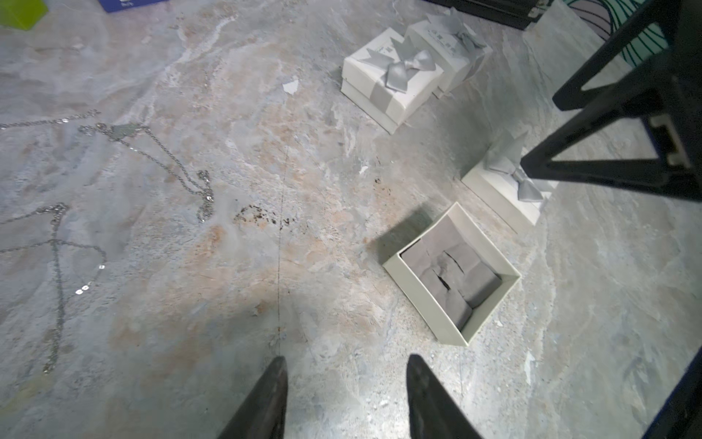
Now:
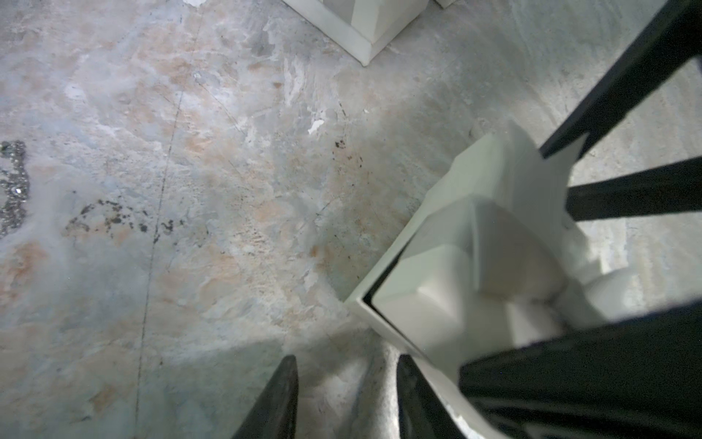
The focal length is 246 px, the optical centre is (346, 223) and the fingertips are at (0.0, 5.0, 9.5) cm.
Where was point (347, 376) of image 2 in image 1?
[385, 307]
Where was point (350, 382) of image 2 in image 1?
[386, 310]
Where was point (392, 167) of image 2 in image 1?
[408, 196]
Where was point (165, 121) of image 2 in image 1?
[280, 163]
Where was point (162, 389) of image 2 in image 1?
[290, 305]
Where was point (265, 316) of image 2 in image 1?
[340, 273]
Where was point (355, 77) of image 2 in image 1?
[385, 141]
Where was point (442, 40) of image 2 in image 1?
[437, 119]
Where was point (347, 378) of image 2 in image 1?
[384, 308]
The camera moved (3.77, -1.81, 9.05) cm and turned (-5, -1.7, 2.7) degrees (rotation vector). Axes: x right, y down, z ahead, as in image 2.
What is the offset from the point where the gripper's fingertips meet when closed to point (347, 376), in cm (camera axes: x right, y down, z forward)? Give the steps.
In image 1: (385, 307)
Lens distortion: small
Corrected for the turn = (385, 307) rotated by (5, 1.7, -2.7) degrees = (395, 282)
Shift in y = 282 - 376 = -94 px
Pixels from centre = 282 - 223 = 59 px
Depth = (focal length * move down - pixels from centre * move ahead) / shift = (246 * (-1.81) - 59 * 9.05) / (-94) = (-445.26 - 533.95) / (-94) = -979.21 / (-94) = 10.4 cm
Right of the camera ~ 0.1 cm
Down from the camera ~ 6.0 cm
From the fingertips = (right, down, depth) - fingertips = (0.1, 6.0, 10.4) - (0.0, 5.0, 9.5) = (0.1, 1.0, 0.9) cm
Would the fingertips close on that exact spot? maybe
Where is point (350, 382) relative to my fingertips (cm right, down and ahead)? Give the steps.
In image 1: (386, 310)
Lens distortion: small
Corrected for the turn = (386, 310) rotated by (5, 1.7, -2.7) degrees = (396, 285)
Shift in y = 285 - 382 = -97 px
Pixels from centre = 285 - 223 = 62 px
Depth = (focal length * move down - pixels from centre * move ahead) / shift = (246 * (-1.81) - 62 * 9.05) / (-97) = (-445.26 - 561.1) / (-97) = -1006.36 / (-97) = 10.4 cm
Right of the camera ~ 0.2 cm
Down from the camera ~ 6.3 cm
From the fingertips = (right, down, depth) - fingertips = (0.2, 6.3, 10.4) - (0.0, 5.0, 9.5) = (0.2, 1.3, 0.9) cm
Would the fingertips close on that exact spot? maybe
